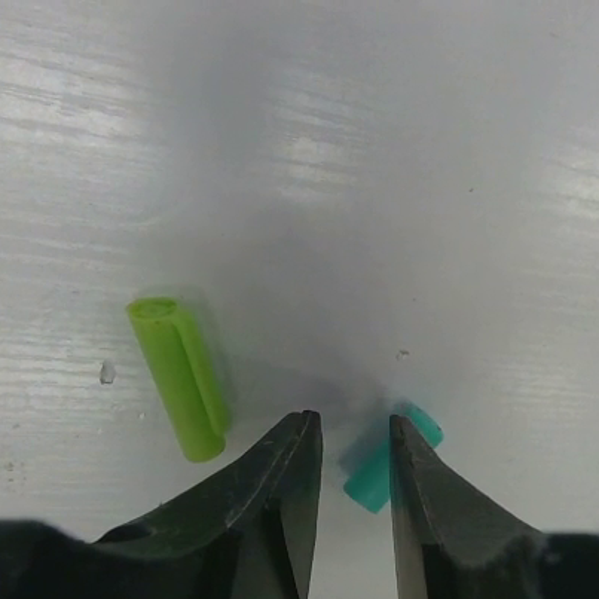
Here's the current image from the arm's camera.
Input: From the image, estimate how long the lime-green pen cap really is. No need to be exact. Use a full sentence.
Output: The longest measurement of the lime-green pen cap is around 42 mm.
Input: How wide is the lime-green pen cap where the fingers would close on it? No need to be exact. Use a full sentence.
Output: In reality, the lime-green pen cap is 14 mm wide.
